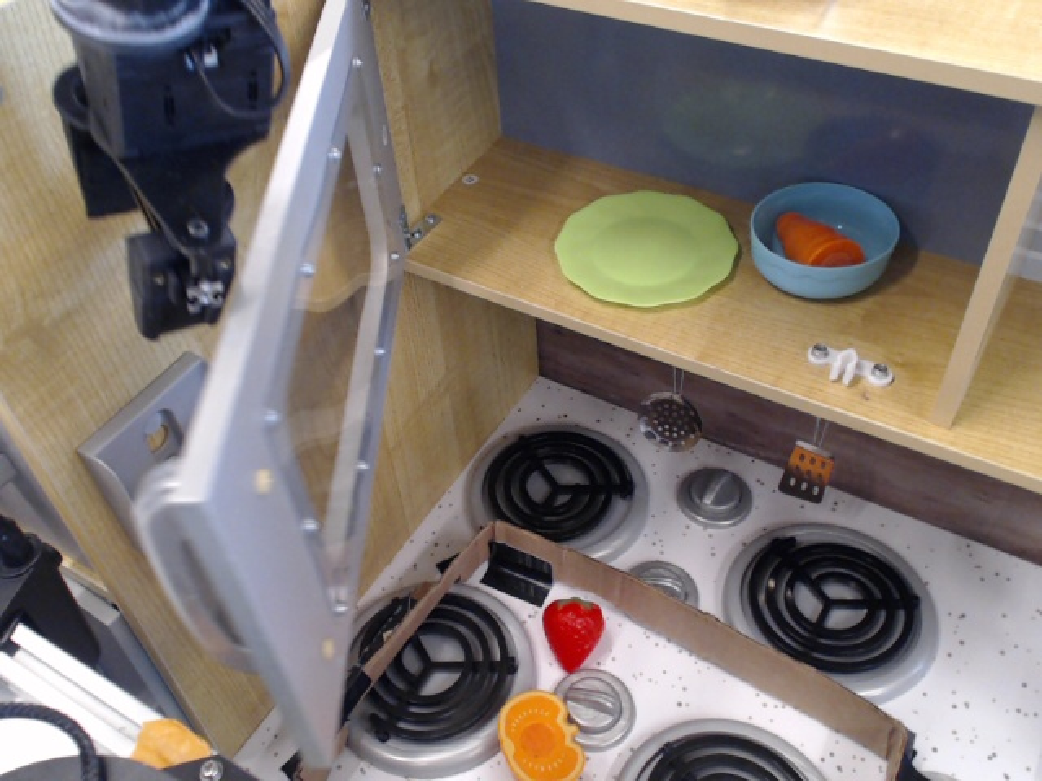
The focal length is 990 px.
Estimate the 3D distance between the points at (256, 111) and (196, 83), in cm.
2.2
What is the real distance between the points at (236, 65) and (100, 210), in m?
0.10
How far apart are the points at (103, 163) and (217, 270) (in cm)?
6.9
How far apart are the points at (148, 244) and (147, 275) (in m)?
0.009
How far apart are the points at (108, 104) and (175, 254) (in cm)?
4.3
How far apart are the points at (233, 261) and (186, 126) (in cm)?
4.1
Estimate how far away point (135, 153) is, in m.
0.28
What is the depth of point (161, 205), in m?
0.27
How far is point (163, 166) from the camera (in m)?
0.28
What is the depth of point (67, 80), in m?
0.31
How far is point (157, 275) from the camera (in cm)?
28.7
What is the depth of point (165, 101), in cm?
27.1
